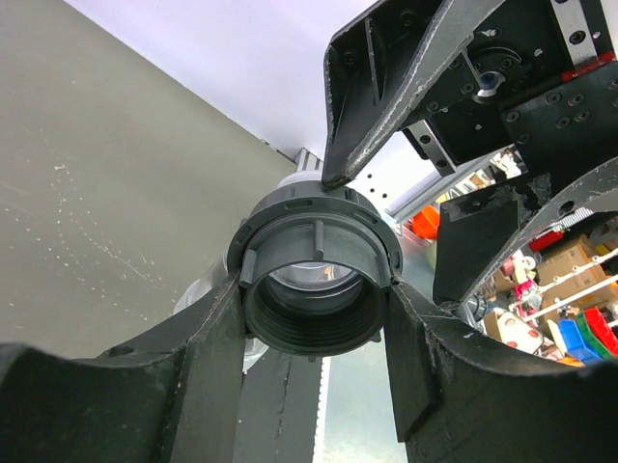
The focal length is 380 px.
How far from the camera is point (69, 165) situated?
476mm

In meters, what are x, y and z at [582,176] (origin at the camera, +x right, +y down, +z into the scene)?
(0.129, -0.027, 0.179)

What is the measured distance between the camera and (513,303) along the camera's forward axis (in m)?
3.171

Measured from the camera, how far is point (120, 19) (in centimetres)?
67.6

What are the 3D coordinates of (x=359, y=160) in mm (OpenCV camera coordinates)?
(16, -26, 135)

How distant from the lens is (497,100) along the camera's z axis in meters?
0.194

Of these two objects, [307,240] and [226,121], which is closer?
[307,240]

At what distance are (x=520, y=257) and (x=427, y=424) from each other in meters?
3.775

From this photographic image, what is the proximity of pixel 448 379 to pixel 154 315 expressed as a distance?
0.431 m

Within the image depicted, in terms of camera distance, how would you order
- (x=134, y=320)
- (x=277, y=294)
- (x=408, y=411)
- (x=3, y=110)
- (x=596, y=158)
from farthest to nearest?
(x=3, y=110)
(x=134, y=320)
(x=596, y=158)
(x=277, y=294)
(x=408, y=411)

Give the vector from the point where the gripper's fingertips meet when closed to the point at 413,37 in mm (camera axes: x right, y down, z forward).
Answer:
(41, -101, 7)

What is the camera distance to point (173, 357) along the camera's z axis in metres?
0.070

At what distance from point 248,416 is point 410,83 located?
0.422m

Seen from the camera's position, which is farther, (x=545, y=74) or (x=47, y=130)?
(x=47, y=130)

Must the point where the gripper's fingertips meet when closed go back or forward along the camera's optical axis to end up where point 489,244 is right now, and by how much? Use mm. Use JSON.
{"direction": "forward", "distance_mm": 38}

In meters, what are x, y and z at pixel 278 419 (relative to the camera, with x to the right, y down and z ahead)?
(-0.043, 0.229, 0.459)

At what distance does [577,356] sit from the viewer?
241.4cm

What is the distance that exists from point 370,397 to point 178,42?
71.1 cm

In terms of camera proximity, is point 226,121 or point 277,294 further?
point 226,121

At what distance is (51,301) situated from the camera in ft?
1.249

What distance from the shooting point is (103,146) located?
525 millimetres

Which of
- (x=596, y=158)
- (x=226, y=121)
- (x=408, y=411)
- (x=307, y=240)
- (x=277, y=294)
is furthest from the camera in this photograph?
(x=226, y=121)

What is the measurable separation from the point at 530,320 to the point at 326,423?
9.573 feet

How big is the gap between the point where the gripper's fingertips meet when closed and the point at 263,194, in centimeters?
55.6

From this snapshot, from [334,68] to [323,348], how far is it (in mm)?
122

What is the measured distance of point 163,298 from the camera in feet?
1.504

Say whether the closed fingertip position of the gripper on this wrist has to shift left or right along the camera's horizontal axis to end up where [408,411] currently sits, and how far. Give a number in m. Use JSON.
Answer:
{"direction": "right", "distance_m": 0.025}
